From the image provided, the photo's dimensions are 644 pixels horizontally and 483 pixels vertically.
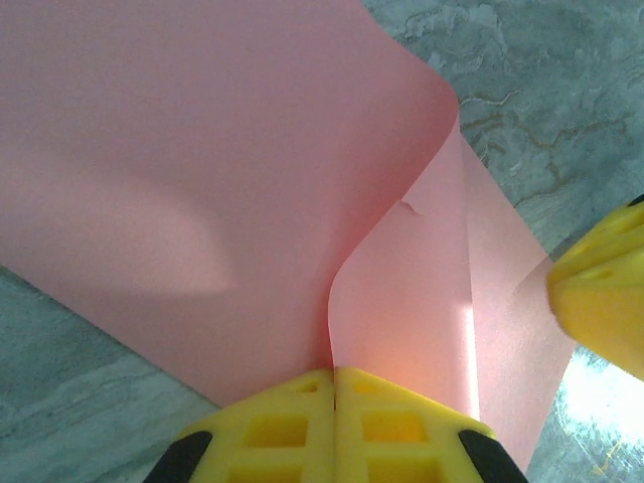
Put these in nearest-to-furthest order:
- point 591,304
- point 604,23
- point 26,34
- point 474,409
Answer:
point 26,34
point 591,304
point 474,409
point 604,23

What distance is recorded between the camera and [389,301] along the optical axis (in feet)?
0.344

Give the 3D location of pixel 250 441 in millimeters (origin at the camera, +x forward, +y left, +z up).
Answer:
(67, 13, -34)

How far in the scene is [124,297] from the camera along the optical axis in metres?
0.077

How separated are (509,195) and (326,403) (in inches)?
3.70

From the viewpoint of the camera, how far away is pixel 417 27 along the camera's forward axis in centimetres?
11.1

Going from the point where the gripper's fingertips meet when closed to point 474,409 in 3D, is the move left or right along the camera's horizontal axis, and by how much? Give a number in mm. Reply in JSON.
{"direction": "right", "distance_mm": 44}

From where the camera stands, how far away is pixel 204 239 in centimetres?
8.4

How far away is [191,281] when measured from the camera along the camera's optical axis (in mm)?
83

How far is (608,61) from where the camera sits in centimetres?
15.7

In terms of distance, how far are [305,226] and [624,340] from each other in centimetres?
8.2

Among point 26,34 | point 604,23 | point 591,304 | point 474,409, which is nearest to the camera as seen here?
point 26,34

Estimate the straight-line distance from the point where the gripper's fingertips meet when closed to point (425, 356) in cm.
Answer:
3.1

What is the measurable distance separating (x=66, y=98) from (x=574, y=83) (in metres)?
0.162

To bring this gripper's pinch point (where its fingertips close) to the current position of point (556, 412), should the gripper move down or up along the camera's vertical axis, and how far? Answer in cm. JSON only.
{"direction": "down", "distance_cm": 2.7}

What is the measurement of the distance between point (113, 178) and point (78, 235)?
0.041 feet

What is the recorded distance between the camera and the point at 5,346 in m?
0.068

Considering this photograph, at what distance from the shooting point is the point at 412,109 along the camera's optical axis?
4.33 inches

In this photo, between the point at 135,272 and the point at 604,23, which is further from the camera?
the point at 604,23

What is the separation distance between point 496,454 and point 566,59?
0.146m

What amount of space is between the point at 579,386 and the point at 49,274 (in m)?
0.173

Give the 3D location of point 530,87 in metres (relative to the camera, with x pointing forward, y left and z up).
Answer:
(0.134, -0.070, 0.053)

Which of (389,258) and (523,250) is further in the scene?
(523,250)

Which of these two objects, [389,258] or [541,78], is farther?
[541,78]

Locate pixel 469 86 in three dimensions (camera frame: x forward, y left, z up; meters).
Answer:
(0.120, -0.044, 0.048)

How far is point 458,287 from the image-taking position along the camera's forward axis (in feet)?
0.385

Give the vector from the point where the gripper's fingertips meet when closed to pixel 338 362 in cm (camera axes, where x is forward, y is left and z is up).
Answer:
(0.4, -0.2, 0.5)
